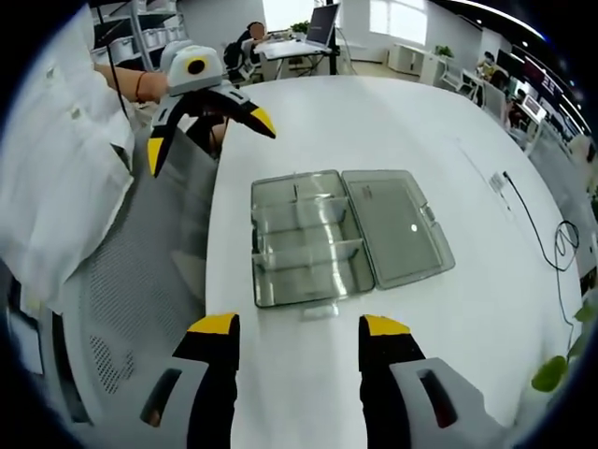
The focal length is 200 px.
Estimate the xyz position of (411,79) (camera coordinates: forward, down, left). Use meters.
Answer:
(2.799, -3.194, -2.385)

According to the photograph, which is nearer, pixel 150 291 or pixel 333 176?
pixel 150 291

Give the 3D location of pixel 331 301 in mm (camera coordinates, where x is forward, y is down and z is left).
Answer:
(172, 67, -29)

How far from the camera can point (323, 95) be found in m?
0.494

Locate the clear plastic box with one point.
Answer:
[308,238]

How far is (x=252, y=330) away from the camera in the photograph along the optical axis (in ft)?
0.659

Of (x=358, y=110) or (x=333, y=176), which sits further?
(x=358, y=110)

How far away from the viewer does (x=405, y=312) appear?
7.71 inches

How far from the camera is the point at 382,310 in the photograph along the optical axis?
0.202 metres

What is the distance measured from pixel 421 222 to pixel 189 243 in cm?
32.8

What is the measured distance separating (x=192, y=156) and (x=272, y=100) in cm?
33.9

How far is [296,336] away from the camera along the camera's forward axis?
196mm

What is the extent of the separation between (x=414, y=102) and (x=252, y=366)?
0.787m

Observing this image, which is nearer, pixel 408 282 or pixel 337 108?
pixel 408 282

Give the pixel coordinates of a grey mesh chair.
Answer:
[141,282]

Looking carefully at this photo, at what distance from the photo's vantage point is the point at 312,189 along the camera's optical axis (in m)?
0.274

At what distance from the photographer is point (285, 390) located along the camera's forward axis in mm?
162

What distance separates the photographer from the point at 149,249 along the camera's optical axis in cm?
19.7

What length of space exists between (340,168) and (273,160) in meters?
0.121
